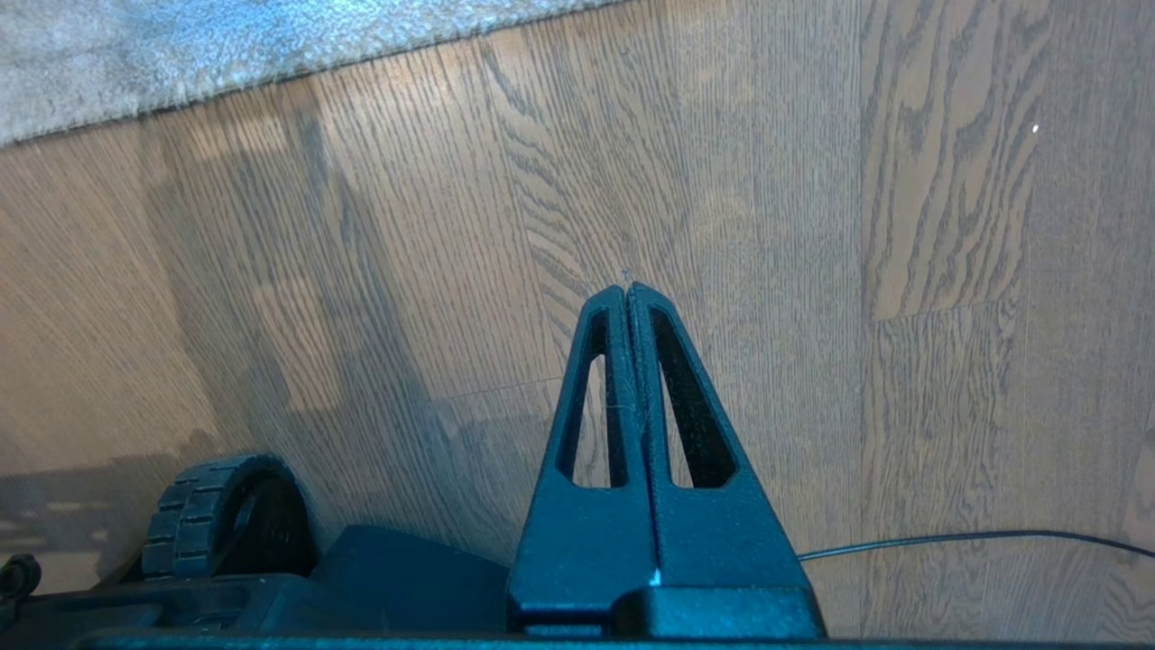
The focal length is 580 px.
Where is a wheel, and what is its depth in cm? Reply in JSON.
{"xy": [230, 520], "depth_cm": 44.7}
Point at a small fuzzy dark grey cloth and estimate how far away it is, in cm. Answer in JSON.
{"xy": [106, 60], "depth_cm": 38.2}
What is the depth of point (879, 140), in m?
0.409
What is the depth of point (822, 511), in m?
0.544
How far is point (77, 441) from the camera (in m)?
0.529
